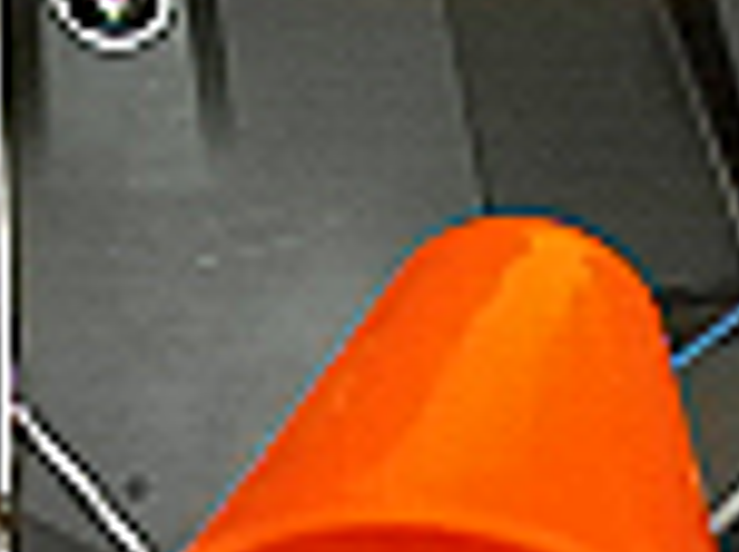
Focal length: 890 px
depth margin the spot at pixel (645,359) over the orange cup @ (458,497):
45 millimetres
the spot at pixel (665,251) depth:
531 millimetres
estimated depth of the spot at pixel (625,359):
126 millimetres
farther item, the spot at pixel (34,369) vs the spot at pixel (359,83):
the spot at pixel (359,83)
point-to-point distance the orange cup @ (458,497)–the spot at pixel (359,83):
412 millimetres
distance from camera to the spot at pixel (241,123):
461 millimetres
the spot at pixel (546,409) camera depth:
106 millimetres
